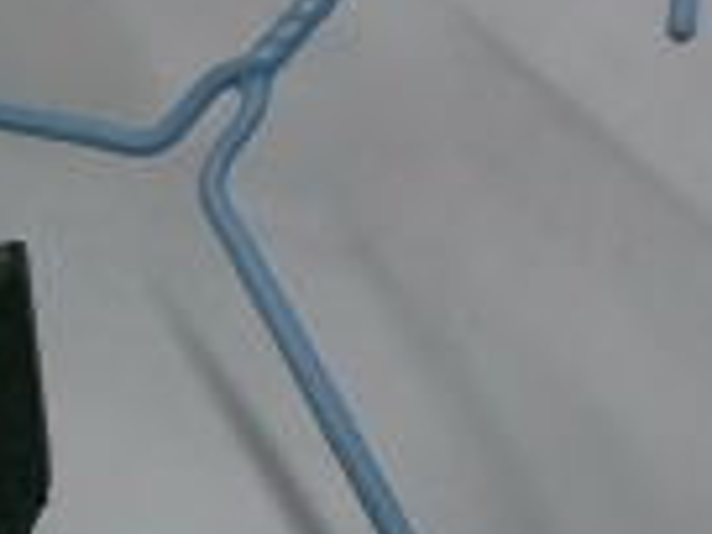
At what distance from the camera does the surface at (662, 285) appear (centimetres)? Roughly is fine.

20

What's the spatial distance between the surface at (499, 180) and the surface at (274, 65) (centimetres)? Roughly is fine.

6

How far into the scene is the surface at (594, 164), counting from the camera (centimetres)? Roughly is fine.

22

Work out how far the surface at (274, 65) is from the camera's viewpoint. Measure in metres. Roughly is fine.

0.24

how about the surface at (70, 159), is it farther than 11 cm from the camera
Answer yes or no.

Yes.

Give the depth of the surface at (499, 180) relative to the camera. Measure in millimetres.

221

